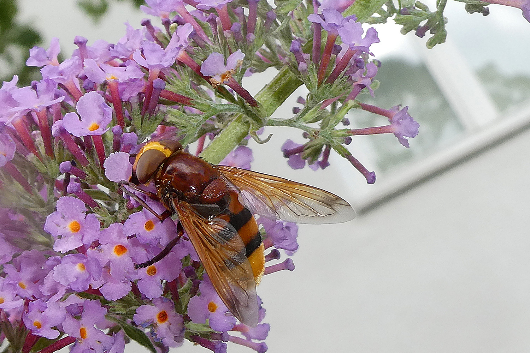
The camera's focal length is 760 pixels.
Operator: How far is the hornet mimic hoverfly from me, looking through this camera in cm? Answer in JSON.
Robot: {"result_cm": 8.6}
